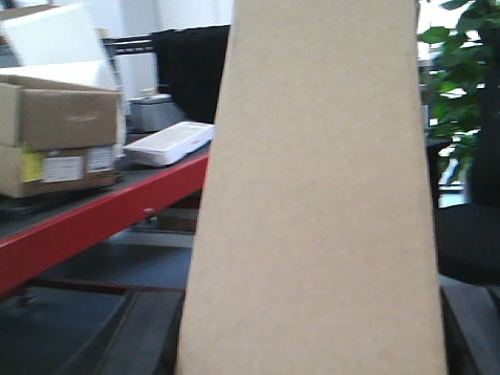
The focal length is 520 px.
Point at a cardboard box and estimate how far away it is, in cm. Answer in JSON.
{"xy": [316, 210], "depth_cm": 9.5}
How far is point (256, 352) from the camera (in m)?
0.086
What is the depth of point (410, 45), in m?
0.105
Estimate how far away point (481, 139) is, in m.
2.060
